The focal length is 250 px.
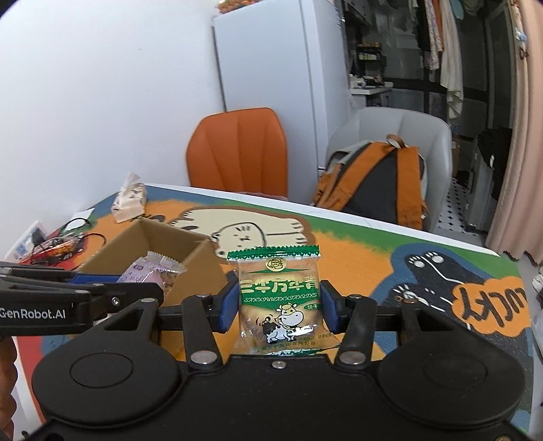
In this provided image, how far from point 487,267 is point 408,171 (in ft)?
1.280

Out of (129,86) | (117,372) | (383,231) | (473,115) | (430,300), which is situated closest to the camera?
(117,372)

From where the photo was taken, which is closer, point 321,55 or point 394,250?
point 394,250

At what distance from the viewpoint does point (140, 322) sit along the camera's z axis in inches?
2.74

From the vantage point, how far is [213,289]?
0.300 meters

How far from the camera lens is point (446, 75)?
1.568 m

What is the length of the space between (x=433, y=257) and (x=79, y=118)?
107.2cm

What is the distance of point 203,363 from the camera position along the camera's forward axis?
54mm

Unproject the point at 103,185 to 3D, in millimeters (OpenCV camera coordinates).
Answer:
(-655, -143, 777)

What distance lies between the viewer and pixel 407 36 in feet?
6.986

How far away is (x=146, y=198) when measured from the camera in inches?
27.04

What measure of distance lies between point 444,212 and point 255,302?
208.2cm

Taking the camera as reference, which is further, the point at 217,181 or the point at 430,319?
the point at 217,181

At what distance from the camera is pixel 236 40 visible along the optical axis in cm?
95.2

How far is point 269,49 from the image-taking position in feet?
3.013

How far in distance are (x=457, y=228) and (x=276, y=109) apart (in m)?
1.485

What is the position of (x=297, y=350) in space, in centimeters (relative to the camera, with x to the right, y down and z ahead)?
(0.9, 6.3, 11.4)
